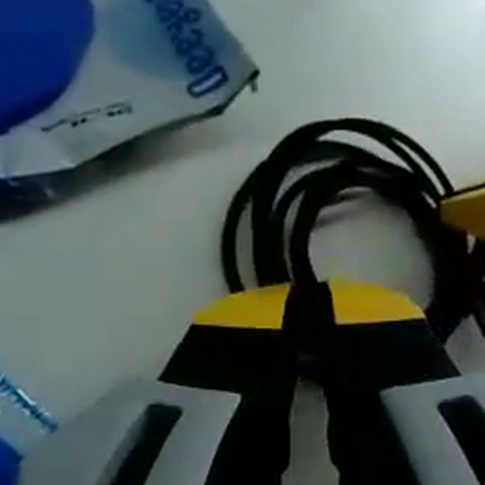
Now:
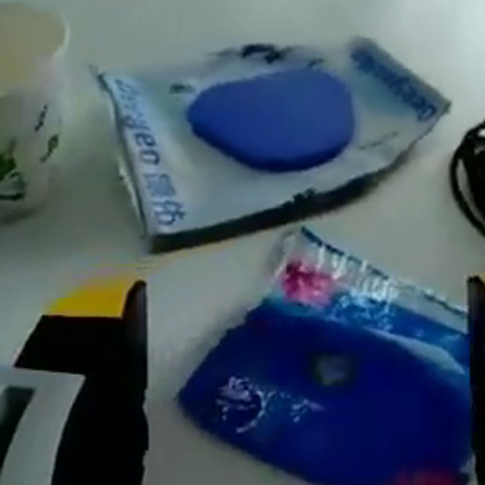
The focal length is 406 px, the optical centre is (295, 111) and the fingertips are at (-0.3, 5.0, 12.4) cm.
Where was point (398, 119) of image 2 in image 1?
[149, 83]
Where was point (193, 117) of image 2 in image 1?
out of view
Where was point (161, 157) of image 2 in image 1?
out of view
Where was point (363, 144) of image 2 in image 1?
[62, 118]
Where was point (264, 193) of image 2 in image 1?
out of view
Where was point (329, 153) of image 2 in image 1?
out of view
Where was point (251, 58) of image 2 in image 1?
out of view
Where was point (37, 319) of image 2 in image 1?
out of view
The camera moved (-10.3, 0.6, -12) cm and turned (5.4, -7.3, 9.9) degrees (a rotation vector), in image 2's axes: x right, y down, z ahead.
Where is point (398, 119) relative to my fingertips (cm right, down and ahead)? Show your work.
Same point in image 1: (149, 83)
Lens distortion: small
With the camera's turn undone = (149, 83) rotated by (-5.4, 7.3, -9.9) degrees = (206, 142)
Disparity in x = 206 − 398 = -192 px
Pixels from centre = 206 − 295 = -89 px
Depth = (focal length × move right − pixels from centre × move ahead) ÷ disparity = (406 × (-10.3) − (-89) × (-12)) ÷ (-192) = (-4181.8 − 1068) ÷ (-192) = -5249.8 ÷ (-192) = 27.3 cm
Right of the camera ≈ 7.1 cm
Down from the camera ≈ 0.5 cm
Offset = (right, down, depth) − fingertips = (7.1, 0.5, 27.3) − (-0.3, 5.0, 12.4) = (7.4, -4.5, 14.9) cm
Between the fingers? no
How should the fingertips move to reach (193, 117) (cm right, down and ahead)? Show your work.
Same point in image 1: out of view, so can't triangulate
Depth by eye ≈ 22.4 cm
Right of the camera = (x − centre x) × depth ÷ focal length = (193 − 295) × 22.4 ÷ 406 = -5.6 cm
Down from the camera = (y − centre y) × depth ÷ focal length = (117 − 111) × 22.4 ÷ 406 = 0.3 cm
Offset = (right, down, depth) − fingertips = (-5.6, 0.3, 22.4) − (-0.3, 5.0, 12.4) = (-5.3, -4.7, 10.0) cm
Between the fingers? no
